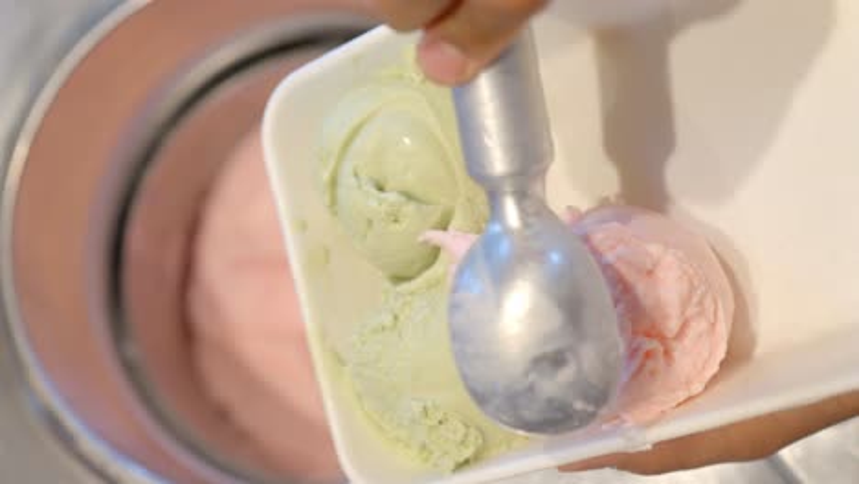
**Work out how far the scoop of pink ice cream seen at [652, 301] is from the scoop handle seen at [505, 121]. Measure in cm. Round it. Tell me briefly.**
The distance is about 12cm.

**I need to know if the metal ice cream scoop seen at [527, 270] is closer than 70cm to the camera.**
Yes

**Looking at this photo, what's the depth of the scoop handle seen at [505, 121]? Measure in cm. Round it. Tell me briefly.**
Its depth is about 38cm.

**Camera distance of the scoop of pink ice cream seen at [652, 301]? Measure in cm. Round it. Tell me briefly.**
The camera is 47cm from the scoop of pink ice cream seen at [652, 301].

